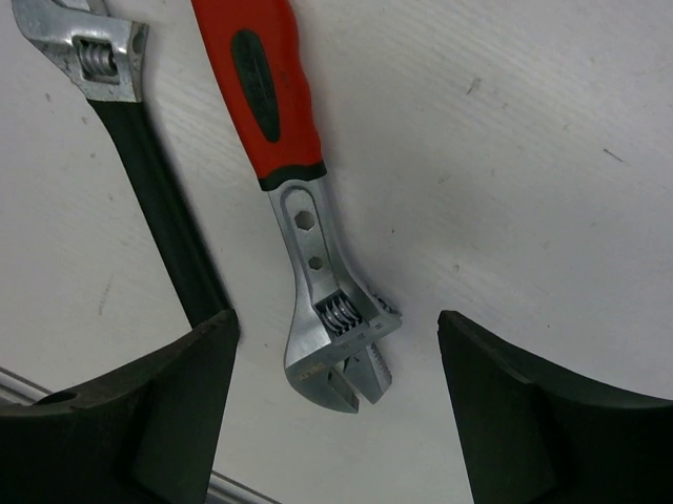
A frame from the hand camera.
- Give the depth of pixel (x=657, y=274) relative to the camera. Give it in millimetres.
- 179 mm.
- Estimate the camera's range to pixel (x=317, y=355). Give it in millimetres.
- 200 mm.
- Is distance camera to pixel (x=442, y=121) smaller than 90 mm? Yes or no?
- No.
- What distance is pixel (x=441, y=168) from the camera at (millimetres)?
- 173 mm.
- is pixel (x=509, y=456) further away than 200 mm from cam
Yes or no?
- No.
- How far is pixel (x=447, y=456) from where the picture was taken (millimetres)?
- 234 mm.
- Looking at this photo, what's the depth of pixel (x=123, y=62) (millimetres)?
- 162 mm.
